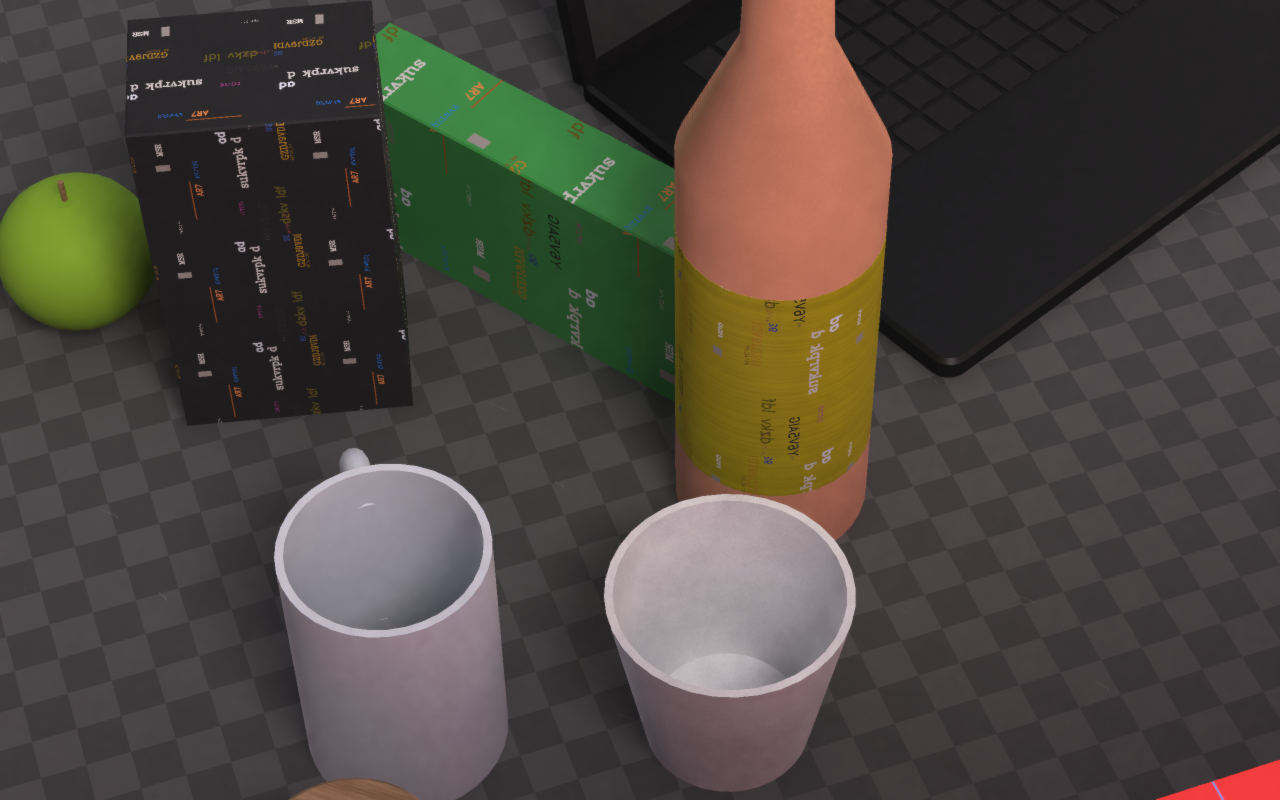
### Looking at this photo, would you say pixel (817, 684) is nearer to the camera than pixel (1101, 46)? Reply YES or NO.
YES

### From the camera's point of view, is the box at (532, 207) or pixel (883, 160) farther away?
the box at (532, 207)

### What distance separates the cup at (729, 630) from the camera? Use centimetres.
103.3 cm

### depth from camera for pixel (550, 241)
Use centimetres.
110.7 cm

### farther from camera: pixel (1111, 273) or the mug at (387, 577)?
pixel (1111, 273)

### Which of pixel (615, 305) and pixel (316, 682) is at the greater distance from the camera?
pixel (615, 305)

